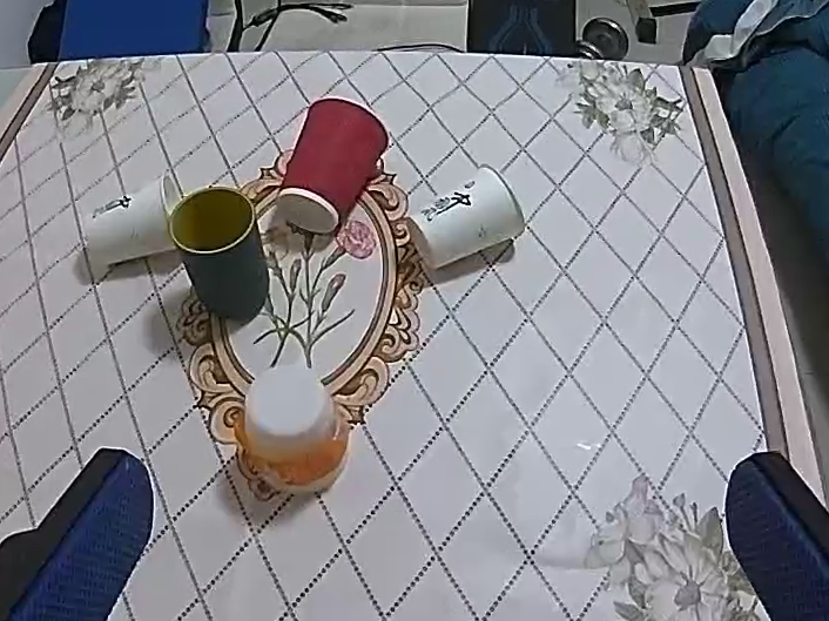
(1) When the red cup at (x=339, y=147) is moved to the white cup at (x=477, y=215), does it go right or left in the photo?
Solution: Right.
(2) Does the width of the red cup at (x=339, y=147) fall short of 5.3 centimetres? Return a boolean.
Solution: False
